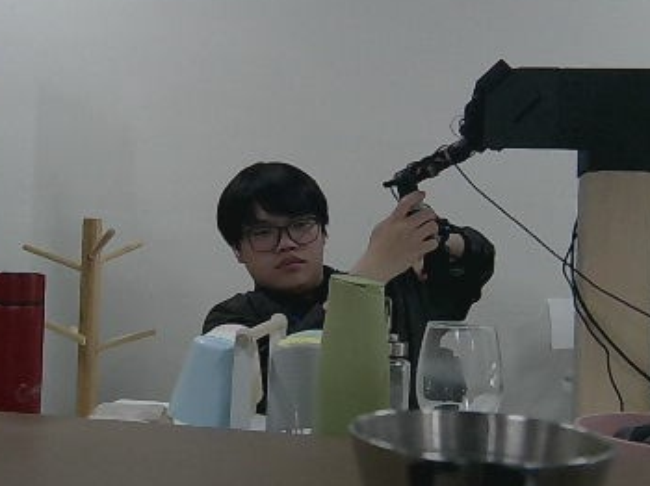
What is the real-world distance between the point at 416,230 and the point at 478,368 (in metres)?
0.75

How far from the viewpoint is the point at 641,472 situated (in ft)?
2.10

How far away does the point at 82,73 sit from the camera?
267.2 cm

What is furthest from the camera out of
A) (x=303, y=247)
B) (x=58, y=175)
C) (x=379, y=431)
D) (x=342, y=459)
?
(x=58, y=175)

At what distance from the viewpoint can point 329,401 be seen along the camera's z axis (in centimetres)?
75.1

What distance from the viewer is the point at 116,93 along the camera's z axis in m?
2.66

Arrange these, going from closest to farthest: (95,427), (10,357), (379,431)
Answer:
1. (379,431)
2. (95,427)
3. (10,357)

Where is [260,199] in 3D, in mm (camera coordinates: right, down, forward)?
(-117, -79, 1565)

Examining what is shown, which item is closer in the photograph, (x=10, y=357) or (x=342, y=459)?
(x=342, y=459)

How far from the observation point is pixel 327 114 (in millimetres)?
2619

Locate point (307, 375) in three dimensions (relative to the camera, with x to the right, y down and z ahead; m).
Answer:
(-0.017, 0.127, 0.821)

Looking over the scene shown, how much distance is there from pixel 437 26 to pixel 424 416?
2.54 m

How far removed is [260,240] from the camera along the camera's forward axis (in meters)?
1.57

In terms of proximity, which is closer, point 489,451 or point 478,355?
point 489,451

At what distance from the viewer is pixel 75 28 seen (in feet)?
8.79

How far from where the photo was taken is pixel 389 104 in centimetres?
261.0

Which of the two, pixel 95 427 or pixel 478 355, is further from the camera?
pixel 478 355

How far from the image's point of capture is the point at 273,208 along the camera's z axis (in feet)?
5.13

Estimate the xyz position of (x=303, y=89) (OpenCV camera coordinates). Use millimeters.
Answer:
(-66, -464, 2626)

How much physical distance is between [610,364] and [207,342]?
65.6 centimetres

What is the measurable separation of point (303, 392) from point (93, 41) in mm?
2127

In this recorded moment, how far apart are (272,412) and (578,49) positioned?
2.03m

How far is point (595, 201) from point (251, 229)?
1.982 ft
